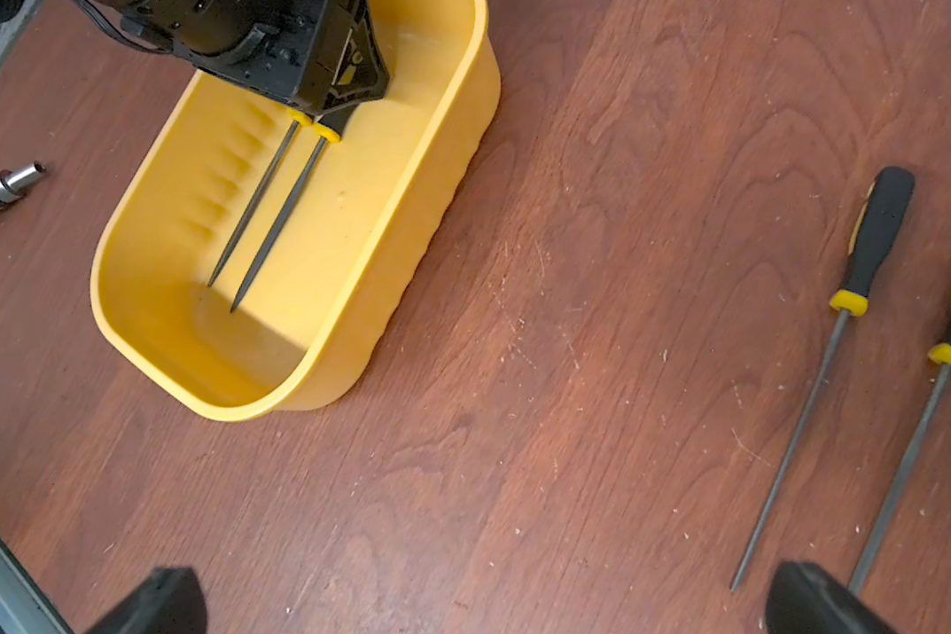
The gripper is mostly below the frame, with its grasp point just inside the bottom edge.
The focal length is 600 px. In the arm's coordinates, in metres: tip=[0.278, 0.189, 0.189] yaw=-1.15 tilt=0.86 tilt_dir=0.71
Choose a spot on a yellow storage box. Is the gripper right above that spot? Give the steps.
Yellow storage box: pixel (448, 176)
Spot straight below the gripper: (622, 538)
Offset right in the picture ≈ -0.075 m
Offset up in the picture ≈ 0.162 m
Picture right, in the arm's axes = (cos(yaw), sin(yaw)) = (cos(-1.15), sin(-1.15)) = (0.408, -0.913)
Picture up, in the arm's axes = (-sin(yaw), cos(yaw)) = (0.913, 0.408)
Move = offset right × picture right + offset up × picture up = -0.075 × (0.408, -0.913) + 0.162 × (0.913, 0.408) = (0.117, 0.135) m
Goal = tip + move = (0.278, 0.189) + (0.117, 0.135) = (0.395, 0.324) m
Distance to move = √(0.117² + 0.135²) = 0.179 m
Lined up (within 0.02 m)? 0.179 ≥ 0.02, so no
